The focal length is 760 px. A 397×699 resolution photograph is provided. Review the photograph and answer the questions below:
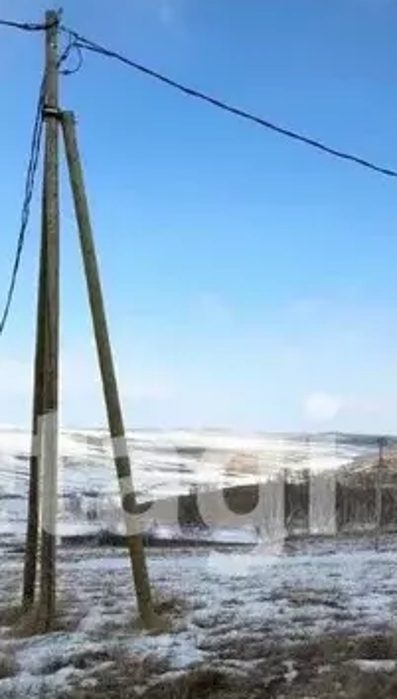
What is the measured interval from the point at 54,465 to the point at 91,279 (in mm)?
2316

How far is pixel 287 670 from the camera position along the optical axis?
570cm

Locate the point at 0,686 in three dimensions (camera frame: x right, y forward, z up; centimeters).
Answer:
(-150, 536, -257)

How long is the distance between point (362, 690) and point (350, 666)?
0.68 meters

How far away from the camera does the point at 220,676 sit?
18.0 ft

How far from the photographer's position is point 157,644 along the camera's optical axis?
683 cm

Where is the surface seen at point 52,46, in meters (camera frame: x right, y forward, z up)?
(-1.77, 9.71, 3.50)

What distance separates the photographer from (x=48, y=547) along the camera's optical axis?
8899 millimetres

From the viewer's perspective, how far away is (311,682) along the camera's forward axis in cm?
531

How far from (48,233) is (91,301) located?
0.98 m

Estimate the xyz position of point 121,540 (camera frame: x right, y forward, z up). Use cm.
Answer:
(-493, 4724, -1235)

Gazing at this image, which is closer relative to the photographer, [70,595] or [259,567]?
[70,595]

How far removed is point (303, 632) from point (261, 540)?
42095mm

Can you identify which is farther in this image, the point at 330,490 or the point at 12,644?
the point at 330,490

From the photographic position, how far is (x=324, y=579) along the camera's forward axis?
43.5ft

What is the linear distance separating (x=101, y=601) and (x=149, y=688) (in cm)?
608

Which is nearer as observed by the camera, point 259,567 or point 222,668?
point 222,668

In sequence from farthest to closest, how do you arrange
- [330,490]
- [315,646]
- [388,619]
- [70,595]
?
[330,490] → [70,595] → [388,619] → [315,646]

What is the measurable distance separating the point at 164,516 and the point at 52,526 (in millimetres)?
59416

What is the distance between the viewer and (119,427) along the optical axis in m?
9.52

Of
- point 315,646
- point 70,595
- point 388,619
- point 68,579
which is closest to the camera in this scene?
point 315,646

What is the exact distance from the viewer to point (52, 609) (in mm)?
8568

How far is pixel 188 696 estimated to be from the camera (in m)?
5.08
